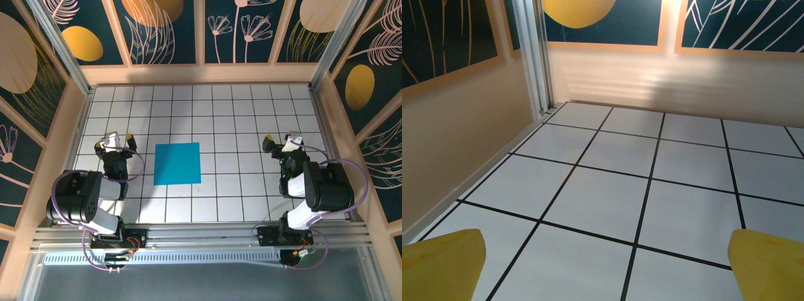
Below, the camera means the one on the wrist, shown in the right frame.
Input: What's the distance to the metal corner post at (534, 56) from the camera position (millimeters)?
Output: 483 mm.
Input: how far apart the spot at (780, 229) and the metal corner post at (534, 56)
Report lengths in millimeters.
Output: 470 mm.
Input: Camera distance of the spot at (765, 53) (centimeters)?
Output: 39.6 cm.
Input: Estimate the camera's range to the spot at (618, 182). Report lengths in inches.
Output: 12.0 in.
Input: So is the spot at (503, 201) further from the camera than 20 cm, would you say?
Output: Yes.
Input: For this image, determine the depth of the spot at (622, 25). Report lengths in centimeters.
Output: 43.8 cm.
